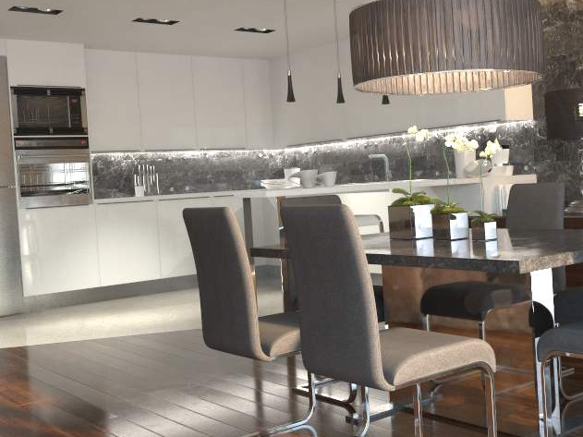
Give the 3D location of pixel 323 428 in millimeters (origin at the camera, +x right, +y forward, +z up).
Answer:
(138, 3475, -882)

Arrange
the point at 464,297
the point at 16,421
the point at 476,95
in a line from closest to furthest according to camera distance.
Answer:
the point at 464,297 < the point at 16,421 < the point at 476,95

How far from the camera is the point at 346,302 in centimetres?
247

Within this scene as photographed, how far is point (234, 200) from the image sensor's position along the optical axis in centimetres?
913

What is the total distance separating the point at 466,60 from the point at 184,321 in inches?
168

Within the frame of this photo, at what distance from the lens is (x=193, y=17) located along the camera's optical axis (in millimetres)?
7111

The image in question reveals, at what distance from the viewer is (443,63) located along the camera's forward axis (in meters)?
2.94

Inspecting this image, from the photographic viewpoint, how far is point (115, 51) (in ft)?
28.5

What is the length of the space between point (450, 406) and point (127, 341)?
320 centimetres

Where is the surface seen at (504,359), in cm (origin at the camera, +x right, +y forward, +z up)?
(82, 308, -55)

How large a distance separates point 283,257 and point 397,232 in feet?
1.68

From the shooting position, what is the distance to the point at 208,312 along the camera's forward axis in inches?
128

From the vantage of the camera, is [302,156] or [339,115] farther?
[302,156]

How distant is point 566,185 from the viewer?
6536 mm

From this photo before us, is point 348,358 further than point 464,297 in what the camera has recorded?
No

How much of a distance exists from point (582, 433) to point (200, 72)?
22.8 feet

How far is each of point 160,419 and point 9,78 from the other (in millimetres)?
4982

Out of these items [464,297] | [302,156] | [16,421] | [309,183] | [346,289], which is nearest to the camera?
[346,289]

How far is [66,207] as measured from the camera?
26.8ft

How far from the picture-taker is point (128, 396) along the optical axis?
438 cm

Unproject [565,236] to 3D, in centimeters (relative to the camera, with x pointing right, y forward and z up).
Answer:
(107, 309, -8)

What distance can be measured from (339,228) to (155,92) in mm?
6826
